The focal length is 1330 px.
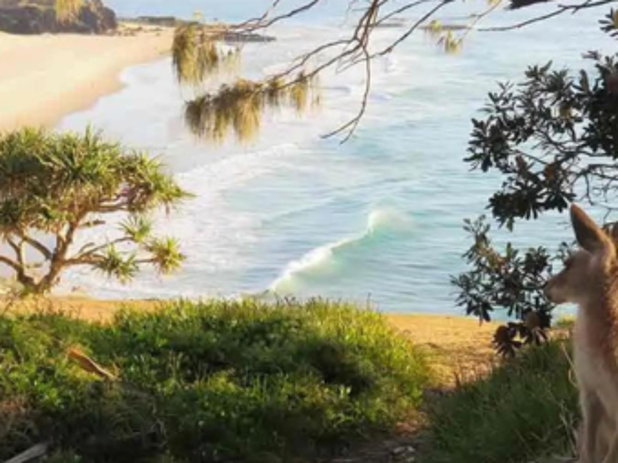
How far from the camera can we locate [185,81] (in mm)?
9068

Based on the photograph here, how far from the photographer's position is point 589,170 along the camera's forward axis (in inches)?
318

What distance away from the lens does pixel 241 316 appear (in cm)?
1014

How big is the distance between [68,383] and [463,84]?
133ft

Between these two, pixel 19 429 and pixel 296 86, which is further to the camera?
pixel 296 86

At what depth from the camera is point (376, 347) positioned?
9.68m

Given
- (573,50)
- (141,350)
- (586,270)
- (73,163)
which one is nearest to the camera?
(586,270)

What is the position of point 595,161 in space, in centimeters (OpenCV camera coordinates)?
(197, -48, 906)

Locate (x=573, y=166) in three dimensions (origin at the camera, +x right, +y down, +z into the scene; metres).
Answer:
(1.64, -0.40, 8.16)

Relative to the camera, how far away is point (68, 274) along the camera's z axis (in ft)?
80.3

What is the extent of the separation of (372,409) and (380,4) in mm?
2780

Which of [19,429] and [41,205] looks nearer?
[19,429]

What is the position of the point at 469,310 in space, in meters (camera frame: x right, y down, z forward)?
(1.01, 0.50, 8.35)

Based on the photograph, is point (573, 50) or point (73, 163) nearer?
point (73, 163)

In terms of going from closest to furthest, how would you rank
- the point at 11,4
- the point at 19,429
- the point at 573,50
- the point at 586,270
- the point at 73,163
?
the point at 586,270 < the point at 19,429 < the point at 73,163 < the point at 573,50 < the point at 11,4

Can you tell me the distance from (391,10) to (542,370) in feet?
11.5

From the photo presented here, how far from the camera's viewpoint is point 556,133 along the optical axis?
8116 mm

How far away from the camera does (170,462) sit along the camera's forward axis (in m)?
7.44

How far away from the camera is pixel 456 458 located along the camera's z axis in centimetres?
644

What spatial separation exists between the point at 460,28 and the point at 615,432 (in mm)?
6742

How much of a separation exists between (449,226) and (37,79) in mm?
23702

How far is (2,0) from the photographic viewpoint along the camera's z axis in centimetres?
7679

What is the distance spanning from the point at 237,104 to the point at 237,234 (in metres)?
19.7
